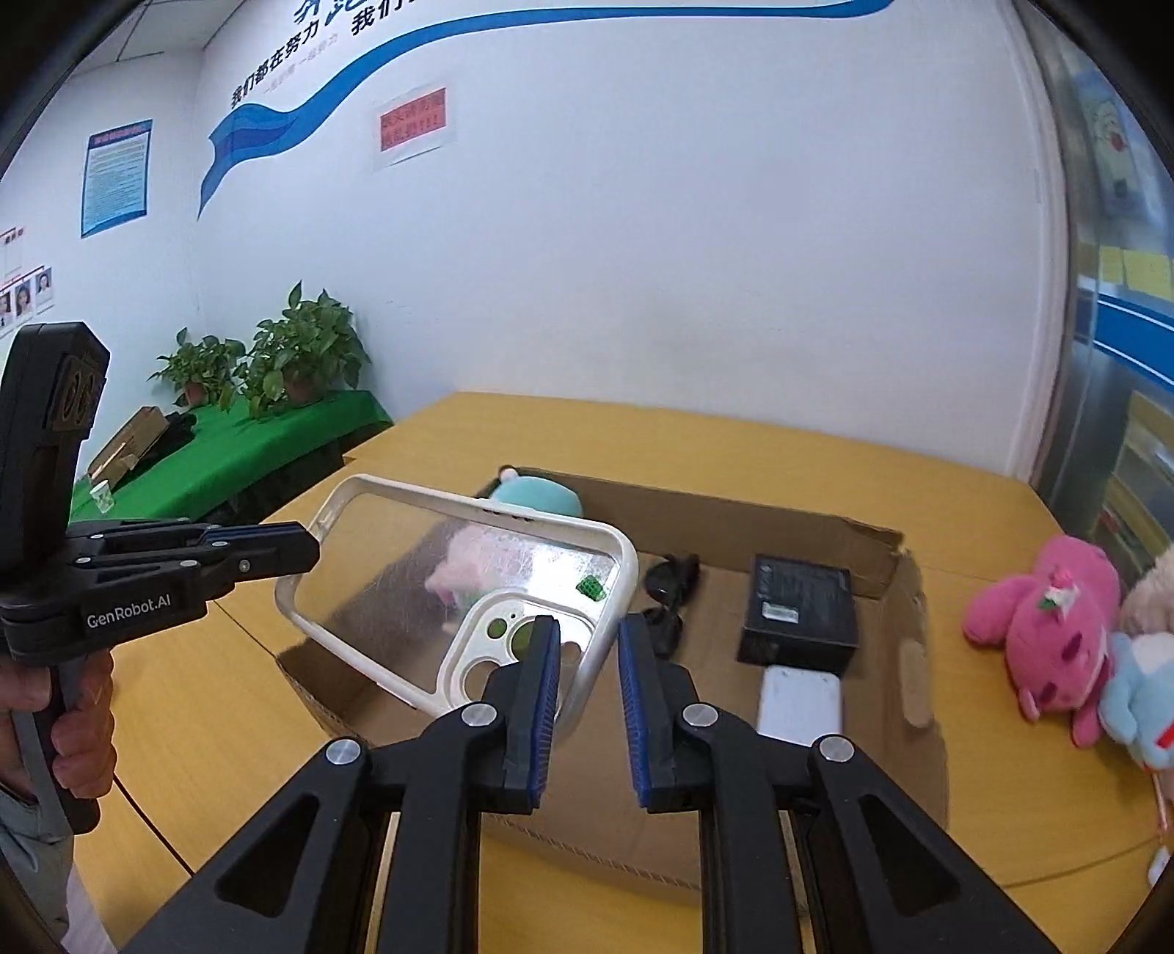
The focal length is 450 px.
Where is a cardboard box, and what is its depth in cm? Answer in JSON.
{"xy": [588, 820], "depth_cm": 25.6}
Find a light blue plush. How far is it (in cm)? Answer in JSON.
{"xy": [544, 494], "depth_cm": 44.2}
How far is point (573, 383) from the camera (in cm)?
100.1
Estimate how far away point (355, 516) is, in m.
0.208
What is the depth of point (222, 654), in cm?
37.6
